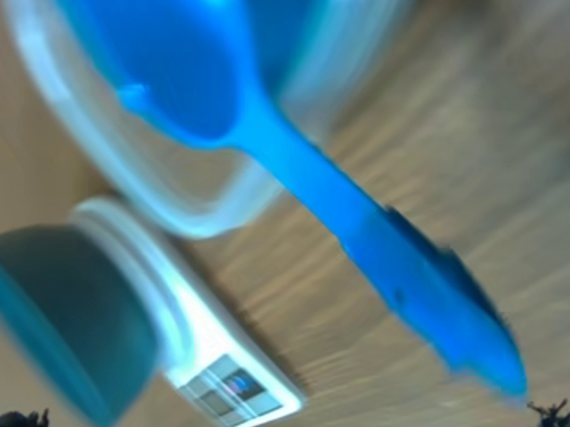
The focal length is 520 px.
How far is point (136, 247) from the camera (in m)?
0.352
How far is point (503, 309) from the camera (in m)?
0.207
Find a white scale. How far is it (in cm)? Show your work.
Location: (220, 371)
Opposite edges: (77, 208), (265, 421)
Apparent size = √((265 − 77)² + (421 − 208)²) = 284 px
Actual size ≈ 21.0 cm
Depth = focal length × actual size ÷ apparent size = 520 × 21.0 ÷ 284 = 38.5 cm
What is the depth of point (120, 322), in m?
0.334
